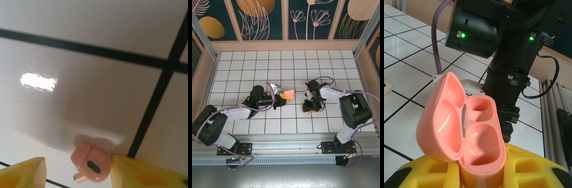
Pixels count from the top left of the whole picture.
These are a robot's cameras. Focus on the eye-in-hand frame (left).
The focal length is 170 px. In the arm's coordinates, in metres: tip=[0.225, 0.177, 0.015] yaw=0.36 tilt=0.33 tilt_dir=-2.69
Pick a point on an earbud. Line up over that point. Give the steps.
Earbud: at (90, 165)
Where the gripper would land: (77, 164)
Gap right in the image ≈ 0.008 m
Gap up in the image ≈ 0.004 m
Image right, in the arm's axes = (cos(yaw), sin(yaw)) = (cos(0.36), sin(0.36)) = (0.936, 0.352)
Image up, in the arm's axes = (-sin(yaw), cos(yaw)) = (-0.352, 0.936)
Move = gap right * image right + gap up * image up = 0.008 * (0.936, 0.352) + 0.004 * (-0.352, 0.936) = (0.006, 0.007) m
New position = tip + move = (0.225, 0.177) + (0.006, 0.007) = (0.231, 0.184) m
Length of the move = sqrt(0.006^2 + 0.007^2) = 0.009 m
Already lined up (within 0.02 m)? 0.009 < 0.02, so yes
